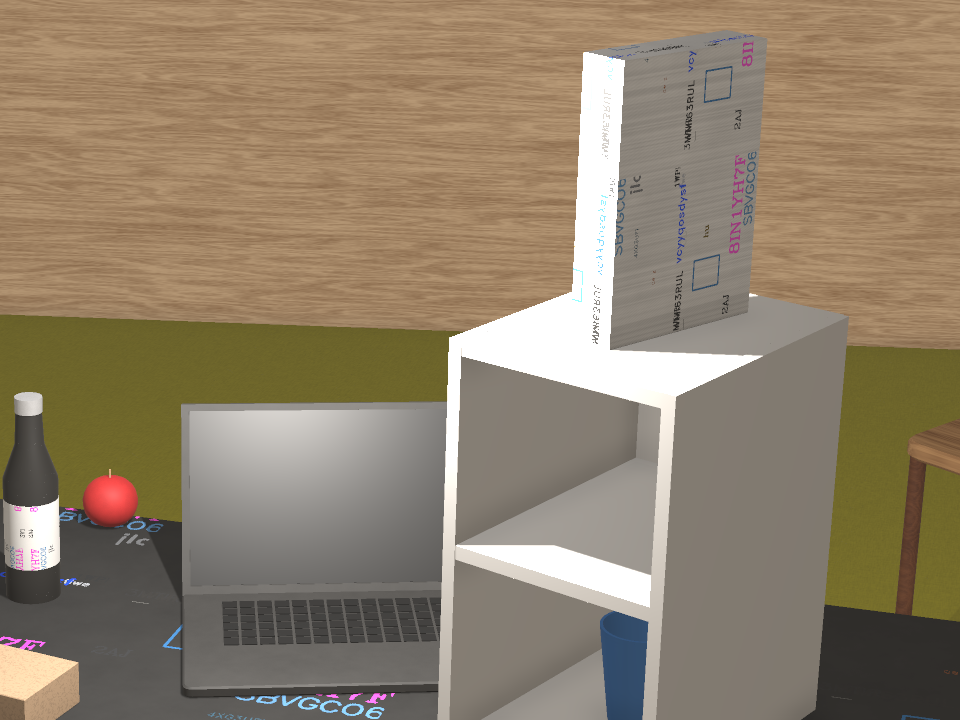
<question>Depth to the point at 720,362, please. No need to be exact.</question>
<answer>7 ft</answer>
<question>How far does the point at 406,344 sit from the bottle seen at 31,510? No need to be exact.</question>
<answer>11 ft</answer>
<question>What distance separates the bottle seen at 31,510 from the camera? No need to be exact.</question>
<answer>8 ft</answer>
